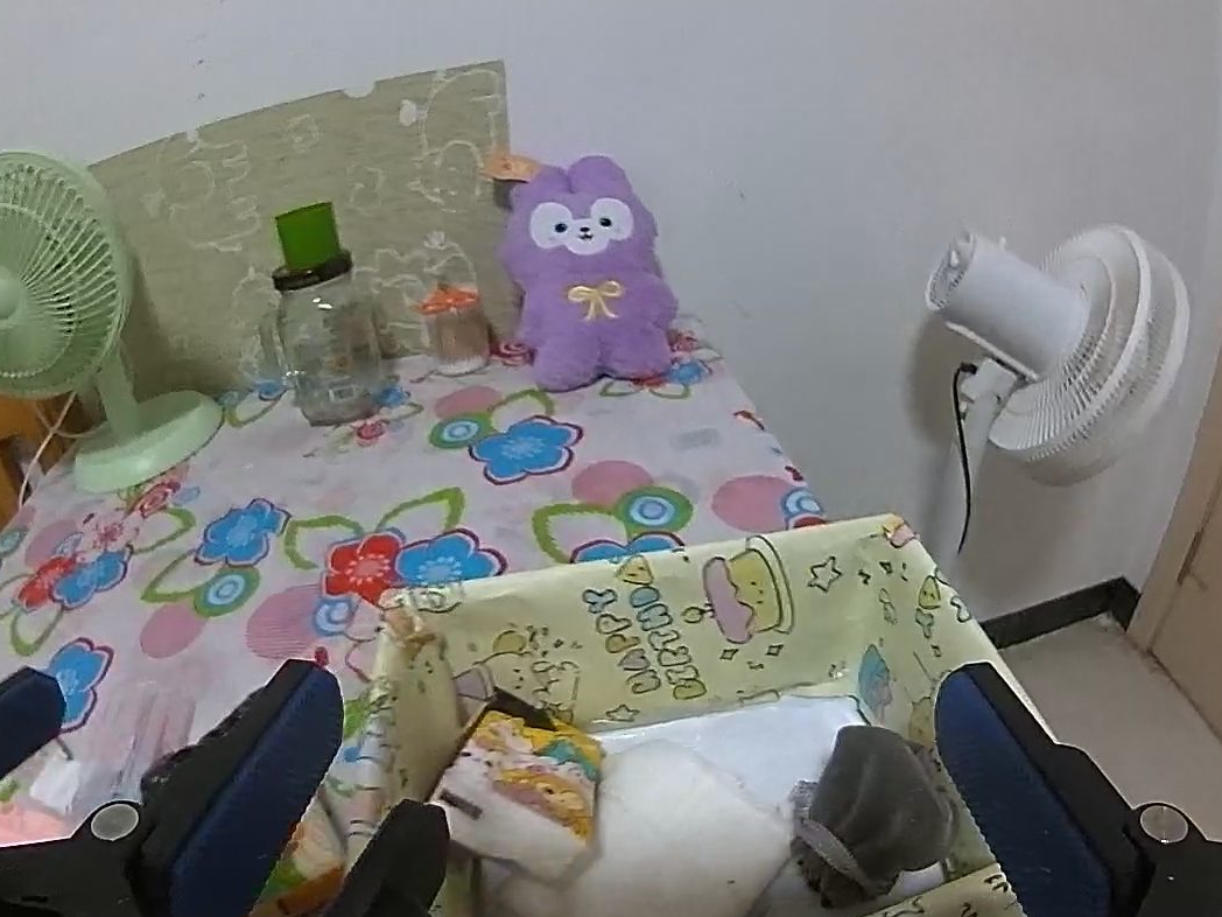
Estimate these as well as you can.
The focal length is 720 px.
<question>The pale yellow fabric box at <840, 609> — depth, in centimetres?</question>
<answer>The pale yellow fabric box at <840, 609> sits about 27.4 cm away.</answer>
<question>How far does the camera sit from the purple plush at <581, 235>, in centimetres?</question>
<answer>Roughly 59.3 cm from the viewpoint.</answer>
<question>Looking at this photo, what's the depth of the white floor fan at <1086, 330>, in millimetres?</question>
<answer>That's 601 mm.</answer>
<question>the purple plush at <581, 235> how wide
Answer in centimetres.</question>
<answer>Around 11.9 cm across.</answer>
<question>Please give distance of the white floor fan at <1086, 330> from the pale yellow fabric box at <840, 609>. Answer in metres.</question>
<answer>Straight line: 0.523 m.</answer>
